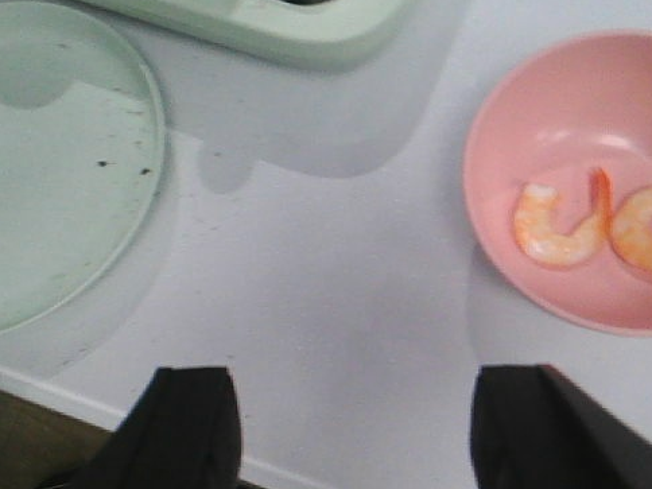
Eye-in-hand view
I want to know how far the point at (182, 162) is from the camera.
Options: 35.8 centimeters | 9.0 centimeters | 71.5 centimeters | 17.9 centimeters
35.8 centimeters
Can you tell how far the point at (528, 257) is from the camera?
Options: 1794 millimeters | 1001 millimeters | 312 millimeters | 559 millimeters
312 millimeters
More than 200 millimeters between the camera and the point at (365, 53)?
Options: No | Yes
Yes
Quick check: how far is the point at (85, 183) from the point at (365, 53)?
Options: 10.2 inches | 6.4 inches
6.4 inches
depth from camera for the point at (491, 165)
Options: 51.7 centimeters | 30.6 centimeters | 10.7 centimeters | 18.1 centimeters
30.6 centimeters
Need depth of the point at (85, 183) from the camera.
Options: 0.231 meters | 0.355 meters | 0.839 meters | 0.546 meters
0.355 meters
